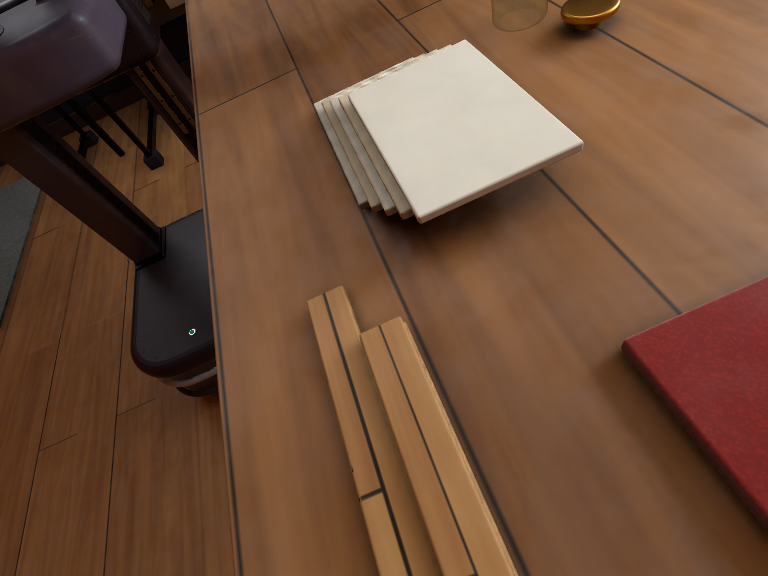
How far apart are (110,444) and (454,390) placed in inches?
55.28

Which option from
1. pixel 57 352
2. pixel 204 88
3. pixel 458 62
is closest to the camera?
pixel 458 62

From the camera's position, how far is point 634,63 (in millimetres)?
357

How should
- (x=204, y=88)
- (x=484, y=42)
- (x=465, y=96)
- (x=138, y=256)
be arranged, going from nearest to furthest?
(x=465, y=96)
(x=484, y=42)
(x=204, y=88)
(x=138, y=256)

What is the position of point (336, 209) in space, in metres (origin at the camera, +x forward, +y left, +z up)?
(0.359, 0.041, 0.068)

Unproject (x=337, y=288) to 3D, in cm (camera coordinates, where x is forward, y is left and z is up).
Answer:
(30.1, 3.4, 0.0)

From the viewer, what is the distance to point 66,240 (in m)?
1.95

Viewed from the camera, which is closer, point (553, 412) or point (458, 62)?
point (553, 412)

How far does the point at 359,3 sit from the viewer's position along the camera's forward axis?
0.58m

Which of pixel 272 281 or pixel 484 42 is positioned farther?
pixel 484 42

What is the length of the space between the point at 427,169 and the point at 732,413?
0.22m

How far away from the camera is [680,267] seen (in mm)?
248

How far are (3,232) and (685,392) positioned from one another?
2882 mm

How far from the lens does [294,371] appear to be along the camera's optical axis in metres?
0.28

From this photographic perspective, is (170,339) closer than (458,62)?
No

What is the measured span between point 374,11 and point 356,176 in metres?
0.34

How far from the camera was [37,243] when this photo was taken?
201.0cm

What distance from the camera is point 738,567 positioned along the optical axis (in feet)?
0.56

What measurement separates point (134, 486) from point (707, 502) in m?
1.37

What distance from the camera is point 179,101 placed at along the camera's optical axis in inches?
37.16

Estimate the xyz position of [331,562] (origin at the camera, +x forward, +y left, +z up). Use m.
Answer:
(0.213, 0.027, -0.142)

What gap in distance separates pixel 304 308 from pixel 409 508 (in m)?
0.16

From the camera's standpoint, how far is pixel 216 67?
0.59m
